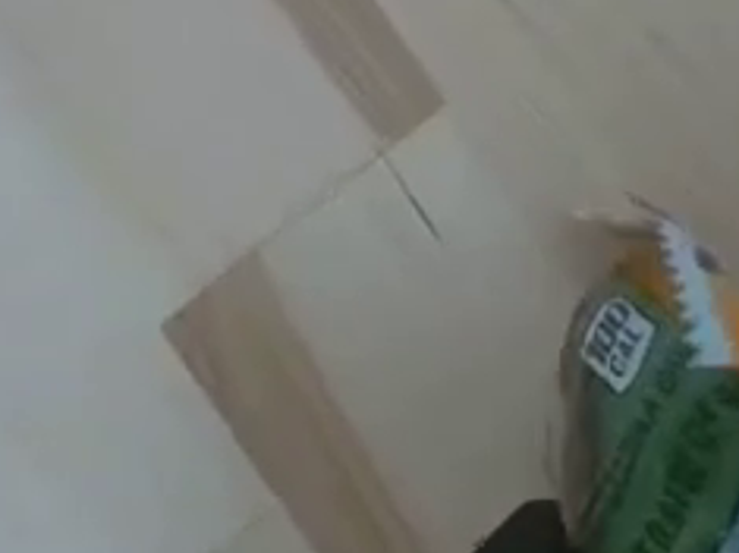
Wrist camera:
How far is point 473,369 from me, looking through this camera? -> around 11.5 cm
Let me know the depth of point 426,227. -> around 11.6 cm
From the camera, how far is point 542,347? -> around 11.2 cm
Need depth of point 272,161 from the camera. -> around 12.2 cm
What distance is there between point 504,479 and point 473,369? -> around 1.3 cm
